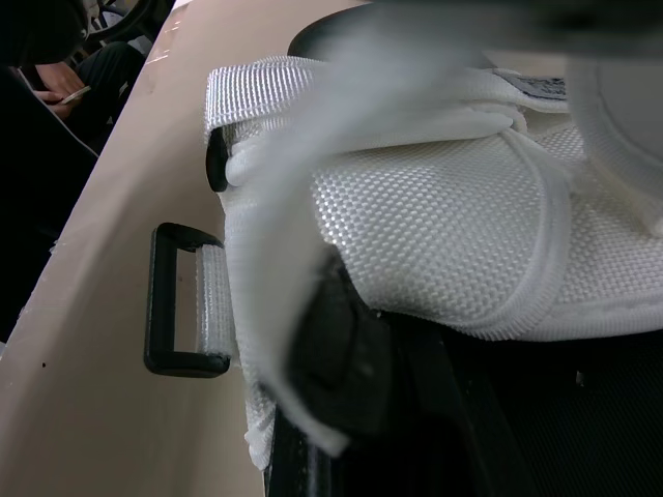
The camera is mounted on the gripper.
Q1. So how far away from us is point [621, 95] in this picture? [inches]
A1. About 2.8 inches.

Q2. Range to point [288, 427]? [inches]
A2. About 2.4 inches.

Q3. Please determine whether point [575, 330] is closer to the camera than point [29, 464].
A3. Yep.

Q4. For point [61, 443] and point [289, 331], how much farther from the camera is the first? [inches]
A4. About 3.0 inches.

